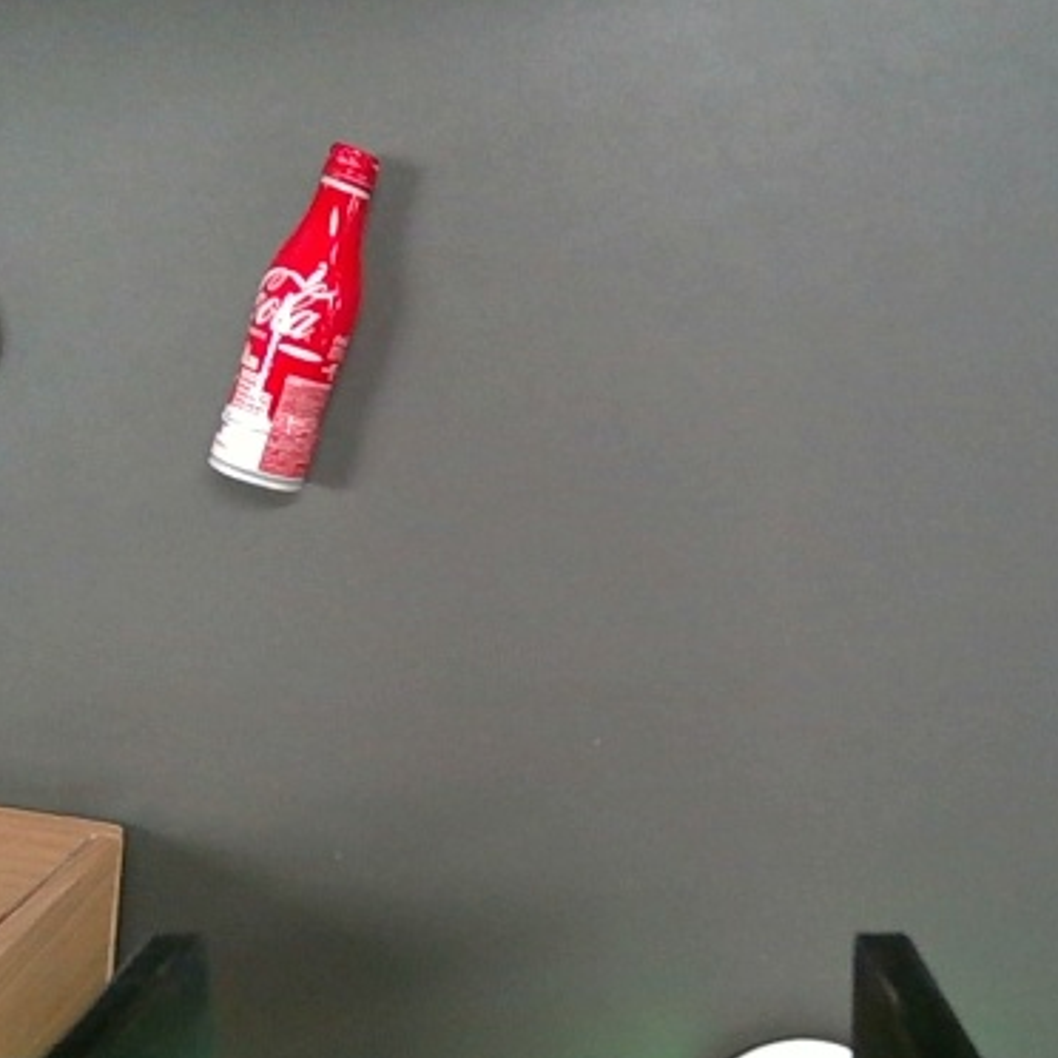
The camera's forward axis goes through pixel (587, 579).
(1) Estimate where the bottle is relative to the camera in 3D, returning x, y, z in metres with axes x right, y down, z forward.
Solution: (-0.150, -0.146, 0.585)
